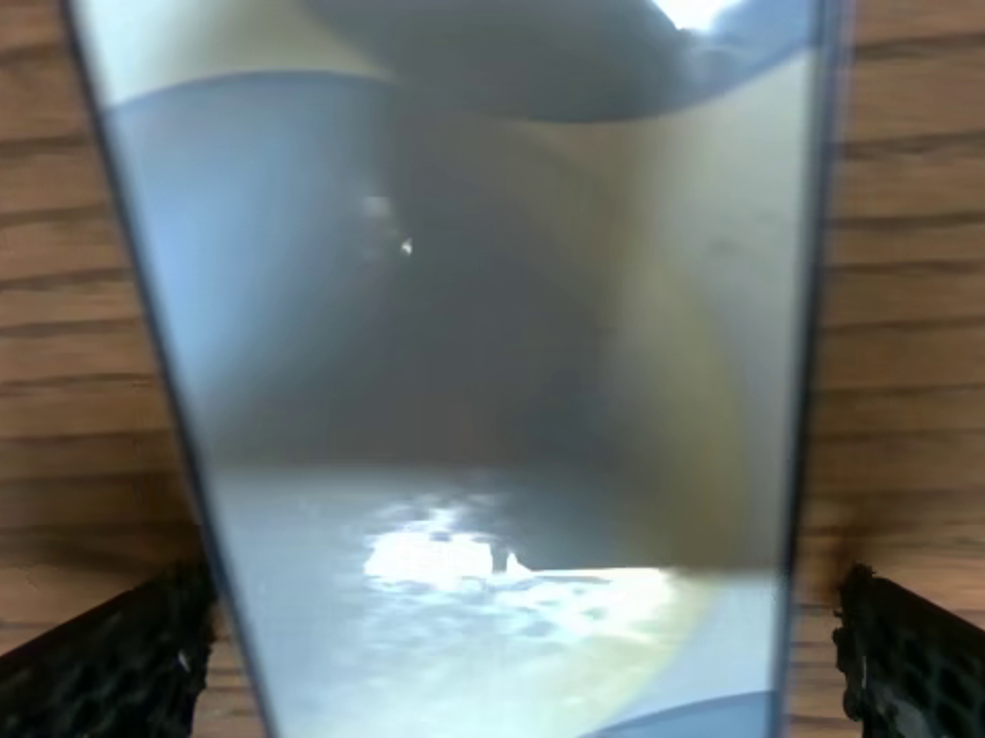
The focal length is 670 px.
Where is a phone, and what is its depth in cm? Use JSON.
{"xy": [470, 197], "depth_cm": 7.3}
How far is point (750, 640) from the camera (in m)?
0.098
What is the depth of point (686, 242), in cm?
7.6
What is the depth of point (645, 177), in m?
0.073
